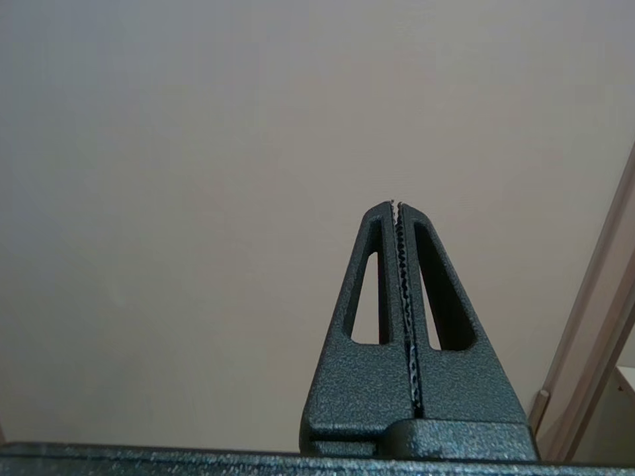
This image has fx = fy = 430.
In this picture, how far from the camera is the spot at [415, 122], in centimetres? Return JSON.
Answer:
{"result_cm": 48.7}
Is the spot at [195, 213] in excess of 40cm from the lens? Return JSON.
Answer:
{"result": true}
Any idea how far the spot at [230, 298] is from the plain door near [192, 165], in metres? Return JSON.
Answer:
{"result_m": 0.196}
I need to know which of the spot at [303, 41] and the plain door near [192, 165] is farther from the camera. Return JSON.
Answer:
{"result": "plain door near [192, 165]"}
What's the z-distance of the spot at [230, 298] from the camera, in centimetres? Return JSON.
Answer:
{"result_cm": 62.3}
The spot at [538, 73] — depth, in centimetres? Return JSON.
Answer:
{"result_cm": 44.7}
